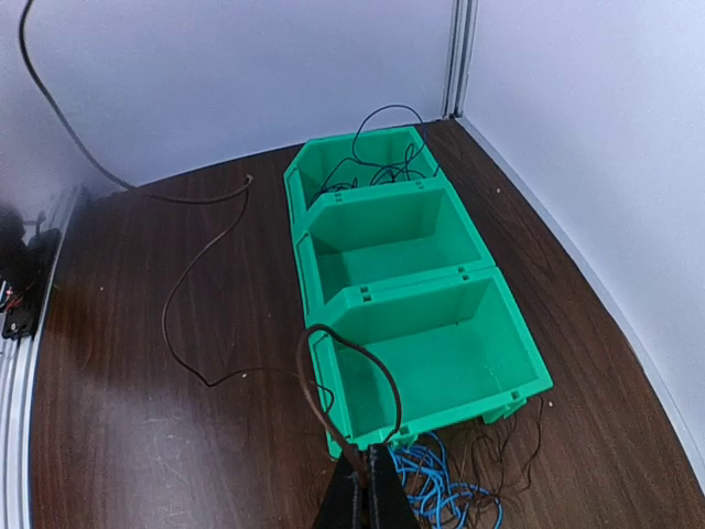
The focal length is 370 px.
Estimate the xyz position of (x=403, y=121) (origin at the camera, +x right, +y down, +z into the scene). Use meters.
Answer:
(0.089, -0.272, 0.688)

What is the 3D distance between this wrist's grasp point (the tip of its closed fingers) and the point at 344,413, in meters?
0.202

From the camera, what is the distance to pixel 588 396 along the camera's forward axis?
1.042 feet

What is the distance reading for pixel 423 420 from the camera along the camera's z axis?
24.6 centimetres

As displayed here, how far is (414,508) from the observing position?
26.6cm

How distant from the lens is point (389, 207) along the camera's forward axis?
397 millimetres

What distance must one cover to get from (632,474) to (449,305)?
0.874ft

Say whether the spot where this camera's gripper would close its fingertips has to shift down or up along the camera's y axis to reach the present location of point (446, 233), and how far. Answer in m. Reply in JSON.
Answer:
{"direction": "up", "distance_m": 0.087}

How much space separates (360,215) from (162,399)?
0.936ft

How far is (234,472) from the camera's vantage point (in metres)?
0.287

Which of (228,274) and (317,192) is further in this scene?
(317,192)

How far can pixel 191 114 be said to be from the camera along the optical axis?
53.9 centimetres

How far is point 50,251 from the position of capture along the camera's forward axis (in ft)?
1.470

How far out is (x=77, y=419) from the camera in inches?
12.02

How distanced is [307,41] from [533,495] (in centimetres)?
65.1

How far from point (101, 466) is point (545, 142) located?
67.5 cm

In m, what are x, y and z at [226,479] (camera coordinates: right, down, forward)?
(-0.118, 0.195, 0.282)

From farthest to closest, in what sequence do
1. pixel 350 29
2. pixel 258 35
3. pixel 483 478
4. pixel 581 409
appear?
pixel 350 29 → pixel 258 35 → pixel 581 409 → pixel 483 478

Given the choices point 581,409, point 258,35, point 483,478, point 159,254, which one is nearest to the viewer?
point 483,478

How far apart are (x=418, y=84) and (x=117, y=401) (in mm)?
678

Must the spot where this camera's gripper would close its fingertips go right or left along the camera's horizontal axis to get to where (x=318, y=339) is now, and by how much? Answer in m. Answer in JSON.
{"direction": "left", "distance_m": 0.036}

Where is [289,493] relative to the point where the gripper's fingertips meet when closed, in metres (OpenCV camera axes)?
(-0.061, 0.145, 0.185)

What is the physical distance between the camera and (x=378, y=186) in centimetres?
39.2

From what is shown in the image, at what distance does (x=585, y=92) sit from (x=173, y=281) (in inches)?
21.90

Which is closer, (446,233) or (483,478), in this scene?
(483,478)

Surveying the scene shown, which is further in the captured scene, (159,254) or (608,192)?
(159,254)

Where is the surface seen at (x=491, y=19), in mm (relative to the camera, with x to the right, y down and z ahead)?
(213, -386, 481)
